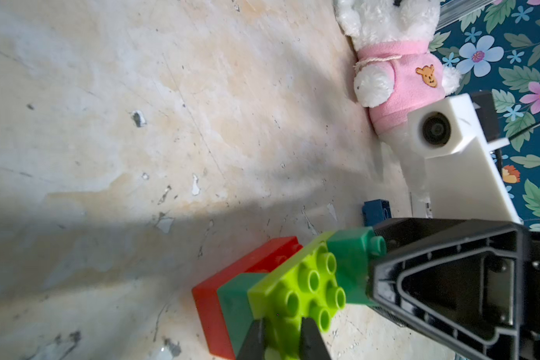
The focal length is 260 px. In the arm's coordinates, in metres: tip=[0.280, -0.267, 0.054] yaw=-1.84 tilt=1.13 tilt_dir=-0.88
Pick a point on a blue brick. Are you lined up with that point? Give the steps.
Blue brick: pixel (375, 207)
Going straight down, the gripper lands at: (285, 331)
Gap right in the image ≈ 0.181 m
Gap up in the image ≈ 0.088 m
Image right, in the arm's axes = (cos(yaw), sin(yaw)) = (cos(-1.84), sin(-1.84)) = (-0.266, -0.964)
Image up, in the arm's axes = (-sin(yaw), cos(yaw)) = (0.964, -0.266)
Move = gap right × image right + gap up × image up = 0.181 × (-0.266, -0.964) + 0.088 × (0.964, -0.266) = (0.037, -0.198) m
New position = tip + move = (0.280, -0.267) + (0.037, -0.198) = (0.317, -0.465) m
Length of the move = √(0.037² + (-0.198)²) = 0.201 m
Lined up (within 0.02 m)? 0.201 ≥ 0.02, so no
